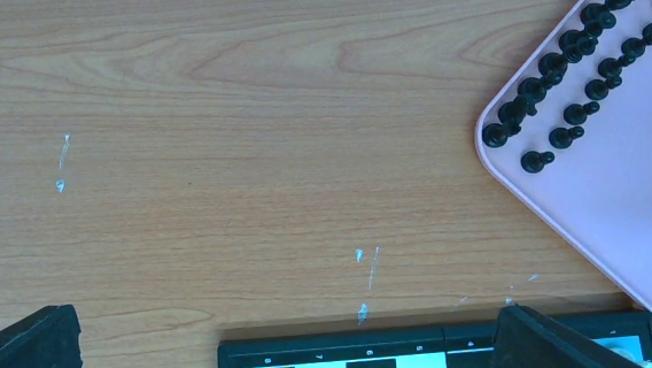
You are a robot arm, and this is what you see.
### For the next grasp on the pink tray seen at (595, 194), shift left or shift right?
Right.

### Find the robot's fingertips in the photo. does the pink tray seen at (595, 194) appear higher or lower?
Higher.

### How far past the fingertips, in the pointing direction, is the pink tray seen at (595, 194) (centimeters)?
20.8 cm.

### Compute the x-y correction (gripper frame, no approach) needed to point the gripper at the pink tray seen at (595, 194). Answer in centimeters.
Right by 21.8 cm, down by 7.6 cm.

